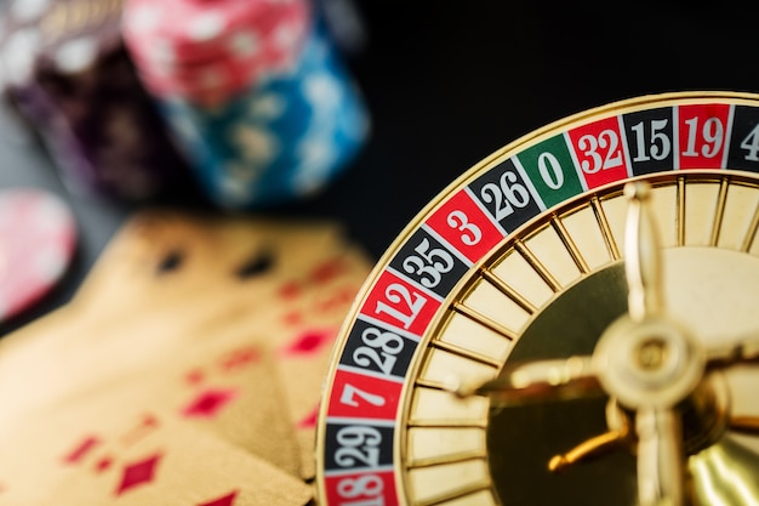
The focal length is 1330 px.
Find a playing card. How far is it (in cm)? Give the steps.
Position in the image: (200, 259)
Endpoints: (86, 278), (341, 237)
Size in the image = √((341 - 86)² + (278 - 237)²) = 258 px
True size ≈ 6.4 cm
Depth = focal length · true size / size in the image = 1330 · 6.4 / 258 = 33.0 cm
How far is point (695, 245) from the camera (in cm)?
21.3
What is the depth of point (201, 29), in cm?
30.5
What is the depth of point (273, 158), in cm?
32.9
